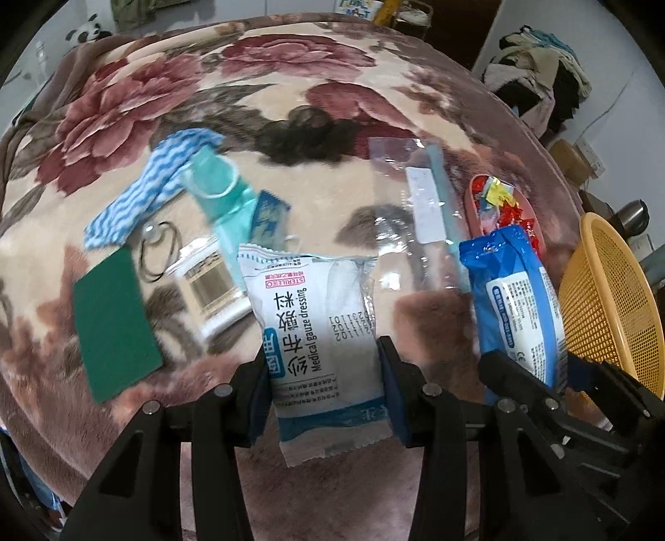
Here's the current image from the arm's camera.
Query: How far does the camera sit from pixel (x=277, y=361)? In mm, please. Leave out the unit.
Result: 91
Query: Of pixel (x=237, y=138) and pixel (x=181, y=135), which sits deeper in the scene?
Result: pixel (x=237, y=138)
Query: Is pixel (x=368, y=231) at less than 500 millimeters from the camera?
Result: Yes
